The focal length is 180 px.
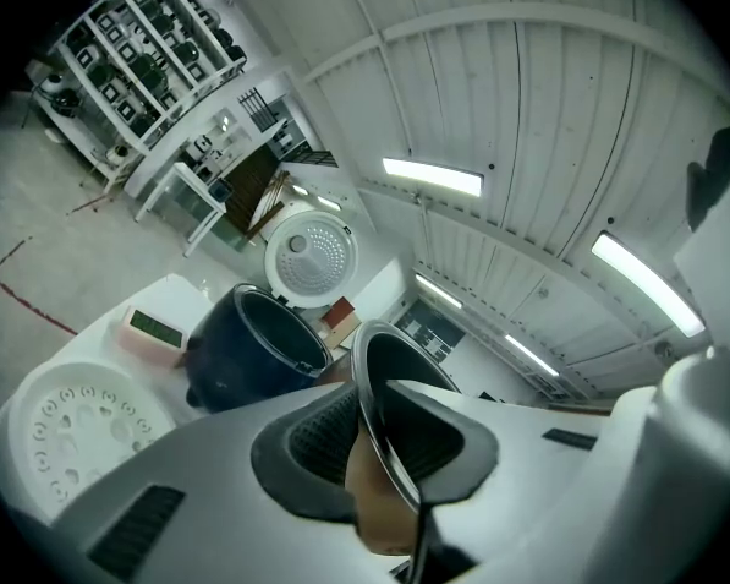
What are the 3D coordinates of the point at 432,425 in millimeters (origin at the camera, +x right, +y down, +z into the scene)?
(28, 57, 66)

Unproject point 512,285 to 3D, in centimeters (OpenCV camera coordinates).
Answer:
(222.1, -9.0, 232.2)

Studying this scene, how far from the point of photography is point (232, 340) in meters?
0.237

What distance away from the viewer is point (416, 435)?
0.243ft

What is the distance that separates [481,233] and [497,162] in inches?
33.31

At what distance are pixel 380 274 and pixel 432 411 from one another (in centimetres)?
374.7

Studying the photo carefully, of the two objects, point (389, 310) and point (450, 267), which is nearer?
point (450, 267)

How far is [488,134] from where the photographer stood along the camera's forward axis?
43.38 inches

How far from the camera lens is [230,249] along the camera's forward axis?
2756mm

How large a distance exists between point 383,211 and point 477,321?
10.745 ft

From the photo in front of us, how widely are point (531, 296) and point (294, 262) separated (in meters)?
3.097

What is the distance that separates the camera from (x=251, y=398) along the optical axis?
0.238m

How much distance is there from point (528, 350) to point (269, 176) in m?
7.626

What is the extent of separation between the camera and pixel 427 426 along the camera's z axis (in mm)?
68

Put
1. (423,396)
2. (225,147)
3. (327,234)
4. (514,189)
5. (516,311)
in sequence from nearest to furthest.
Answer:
(423,396)
(327,234)
(514,189)
(516,311)
(225,147)

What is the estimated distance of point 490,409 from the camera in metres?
0.060

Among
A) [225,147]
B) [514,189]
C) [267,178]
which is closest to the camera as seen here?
[514,189]

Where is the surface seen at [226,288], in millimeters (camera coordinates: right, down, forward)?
(-1843, -47, 2149)

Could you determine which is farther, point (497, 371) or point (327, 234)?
point (497, 371)

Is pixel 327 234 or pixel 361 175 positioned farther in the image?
pixel 361 175

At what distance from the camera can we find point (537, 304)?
6.936ft

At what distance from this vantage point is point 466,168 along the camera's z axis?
1.565 meters

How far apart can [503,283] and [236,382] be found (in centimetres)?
327.0
